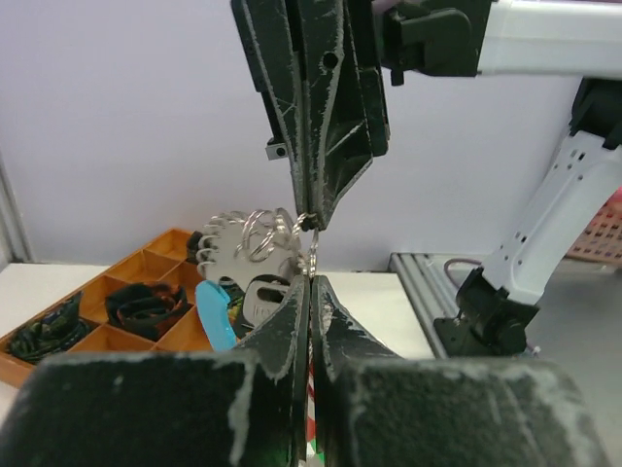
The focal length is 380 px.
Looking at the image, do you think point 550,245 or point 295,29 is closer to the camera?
point 295,29

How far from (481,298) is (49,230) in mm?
753

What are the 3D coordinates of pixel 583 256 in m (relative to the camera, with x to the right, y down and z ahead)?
(0.595, 0.052, 0.837)

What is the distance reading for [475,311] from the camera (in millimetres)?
479

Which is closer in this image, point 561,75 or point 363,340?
point 363,340

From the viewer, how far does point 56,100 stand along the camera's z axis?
0.598 meters

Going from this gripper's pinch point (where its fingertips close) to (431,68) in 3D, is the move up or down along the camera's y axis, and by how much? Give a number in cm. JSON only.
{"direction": "up", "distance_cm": 14.2}

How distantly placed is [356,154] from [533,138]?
24.86 inches

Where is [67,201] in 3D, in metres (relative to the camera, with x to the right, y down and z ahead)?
(-0.453, -0.056, 0.682)

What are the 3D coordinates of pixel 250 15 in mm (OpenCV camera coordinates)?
(-32, -105, 182)

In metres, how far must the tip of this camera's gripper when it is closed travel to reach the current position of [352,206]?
0.600

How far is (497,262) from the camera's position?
1.527 ft

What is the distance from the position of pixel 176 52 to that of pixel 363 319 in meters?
0.514

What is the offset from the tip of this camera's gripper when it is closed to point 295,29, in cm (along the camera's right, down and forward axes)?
(-0.8, -11.7, 3.3)

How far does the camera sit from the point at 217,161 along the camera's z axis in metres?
0.672

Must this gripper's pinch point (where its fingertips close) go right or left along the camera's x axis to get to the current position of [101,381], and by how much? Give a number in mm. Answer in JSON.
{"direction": "left", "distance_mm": 16}

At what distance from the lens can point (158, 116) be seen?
625 mm

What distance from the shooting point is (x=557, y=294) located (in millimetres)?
724

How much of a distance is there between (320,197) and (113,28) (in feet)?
1.873

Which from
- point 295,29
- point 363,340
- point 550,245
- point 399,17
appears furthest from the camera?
point 550,245

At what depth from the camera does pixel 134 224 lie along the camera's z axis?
0.716 m

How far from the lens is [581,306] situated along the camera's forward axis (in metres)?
0.695

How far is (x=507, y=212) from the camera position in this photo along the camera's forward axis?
0.783 metres

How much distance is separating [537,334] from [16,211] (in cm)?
93.0

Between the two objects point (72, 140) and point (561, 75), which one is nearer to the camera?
point (561, 75)

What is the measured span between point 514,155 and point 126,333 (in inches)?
28.31

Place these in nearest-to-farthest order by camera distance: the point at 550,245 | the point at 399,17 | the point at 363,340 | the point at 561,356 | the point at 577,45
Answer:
the point at 363,340
the point at 399,17
the point at 577,45
the point at 550,245
the point at 561,356
